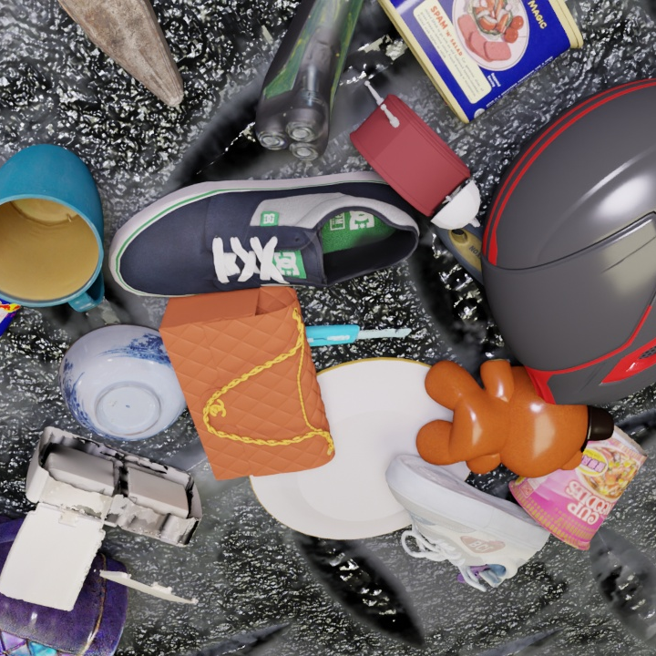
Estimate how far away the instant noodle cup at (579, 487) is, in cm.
81.8
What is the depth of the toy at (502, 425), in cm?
75.4
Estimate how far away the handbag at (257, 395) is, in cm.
69.2
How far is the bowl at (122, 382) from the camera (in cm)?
69.7
